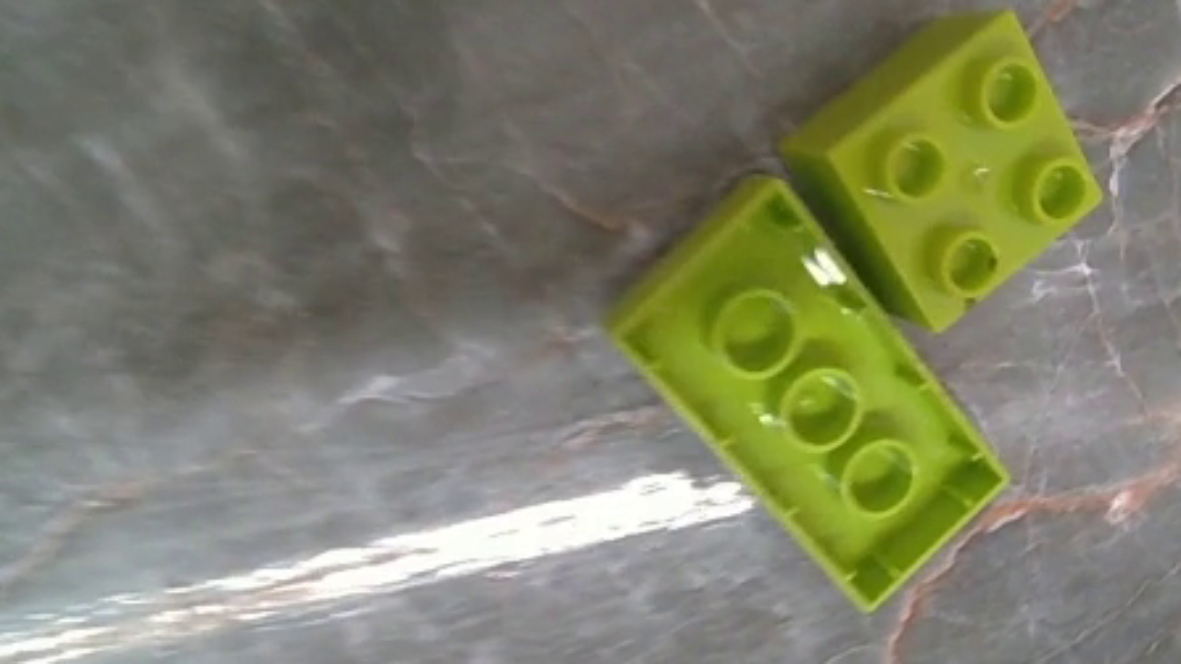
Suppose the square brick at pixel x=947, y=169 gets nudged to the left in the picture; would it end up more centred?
yes

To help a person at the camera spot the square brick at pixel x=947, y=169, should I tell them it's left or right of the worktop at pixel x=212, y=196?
right

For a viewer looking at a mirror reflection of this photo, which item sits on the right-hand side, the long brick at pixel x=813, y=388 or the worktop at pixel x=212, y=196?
the worktop

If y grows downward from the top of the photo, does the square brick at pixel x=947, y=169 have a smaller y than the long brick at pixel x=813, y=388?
yes

